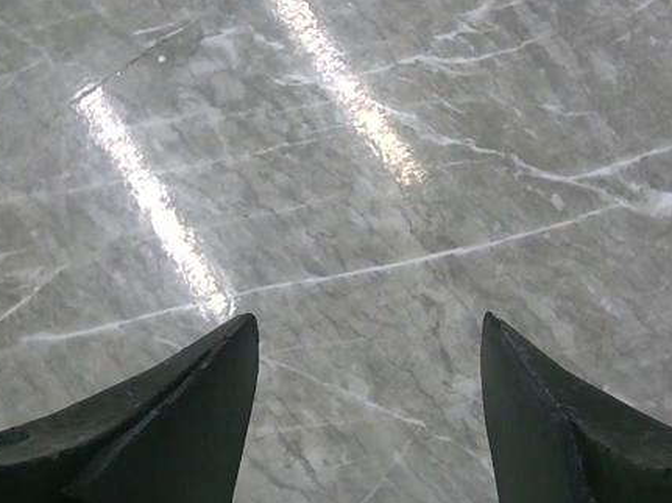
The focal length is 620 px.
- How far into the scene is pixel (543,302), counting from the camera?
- Pixel (543,302) has a depth from the camera of 31 centimetres.
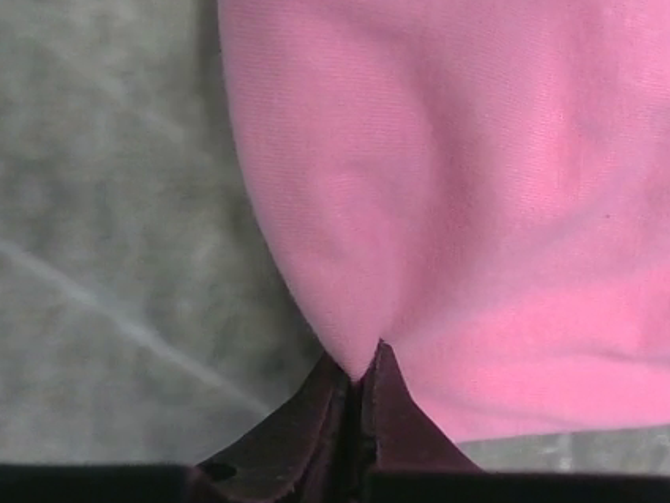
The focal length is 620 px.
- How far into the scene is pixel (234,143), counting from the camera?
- Pixel (234,143) has a depth from the camera of 13 centimetres.
